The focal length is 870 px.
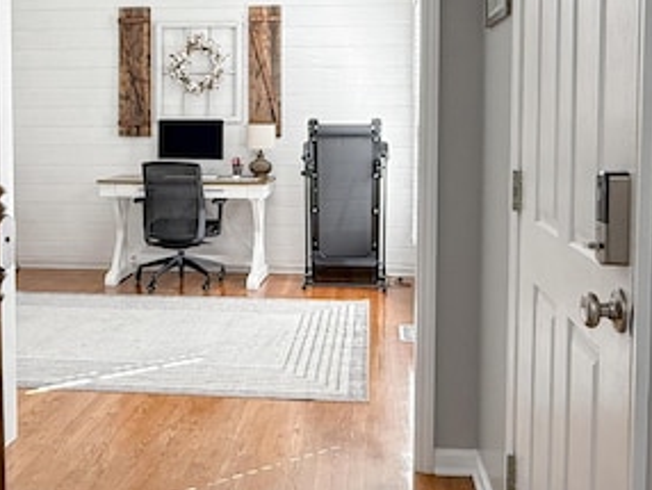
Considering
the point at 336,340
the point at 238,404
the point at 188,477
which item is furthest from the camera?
the point at 336,340

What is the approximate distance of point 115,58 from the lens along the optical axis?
23.0 ft

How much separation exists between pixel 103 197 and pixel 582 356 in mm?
5636

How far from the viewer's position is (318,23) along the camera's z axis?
680cm

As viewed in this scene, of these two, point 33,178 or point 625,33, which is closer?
point 625,33

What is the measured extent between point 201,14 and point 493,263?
4.74 m

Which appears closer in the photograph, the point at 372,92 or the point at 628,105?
the point at 628,105

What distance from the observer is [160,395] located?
3978mm

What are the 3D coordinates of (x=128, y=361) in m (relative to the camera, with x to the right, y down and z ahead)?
(-1.03, 0.60, 4.52)

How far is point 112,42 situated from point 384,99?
2289mm

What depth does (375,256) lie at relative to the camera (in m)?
6.67

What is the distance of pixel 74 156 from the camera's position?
7138 millimetres

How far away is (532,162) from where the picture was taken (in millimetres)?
2156

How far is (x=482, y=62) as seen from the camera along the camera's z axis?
2.97m

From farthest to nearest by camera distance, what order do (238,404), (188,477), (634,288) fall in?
(238,404) → (188,477) → (634,288)

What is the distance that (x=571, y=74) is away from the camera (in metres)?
1.73

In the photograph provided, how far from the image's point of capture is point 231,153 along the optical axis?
6982mm

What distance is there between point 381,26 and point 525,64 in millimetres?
4748

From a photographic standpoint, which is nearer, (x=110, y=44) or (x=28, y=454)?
(x=28, y=454)

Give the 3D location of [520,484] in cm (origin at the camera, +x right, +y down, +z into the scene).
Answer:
(49, 60, 229)

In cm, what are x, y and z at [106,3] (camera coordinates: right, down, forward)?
(-182, -200, 693)

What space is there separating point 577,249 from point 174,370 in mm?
3009

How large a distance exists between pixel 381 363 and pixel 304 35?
324 centimetres
